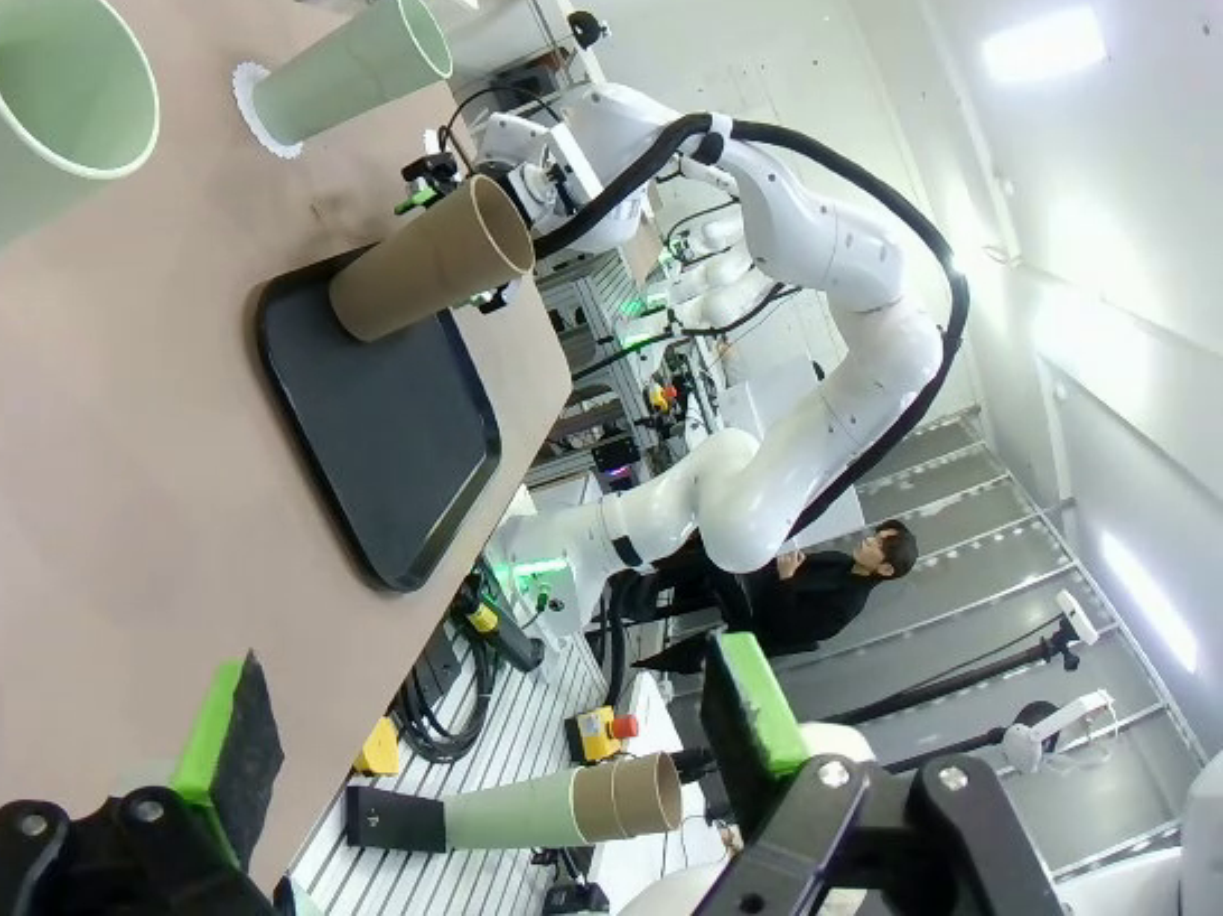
With +z pointing forward from the camera, does the brown-tan cup located at (x=469, y=245) have the greater z coordinate compared with the mint green cup located at (x=36, y=104)? -> yes
Suppose a hand passes sideways just in front of the lens, blocking the mint green cup located at (x=36, y=104) later than the brown-tan cup located at (x=469, y=245). From which side, right or left, did it enter? -> right
Suppose a tracker confused the two and placed the mint green cup located at (x=36, y=104) at the brown-tan cup located at (x=469, y=245)'s location. In the image, is its error toward the right or left? -> right
Dragging both straight at the camera, does the brown-tan cup located at (x=469, y=245) reach it after the mint green cup located at (x=36, y=104)? -> yes
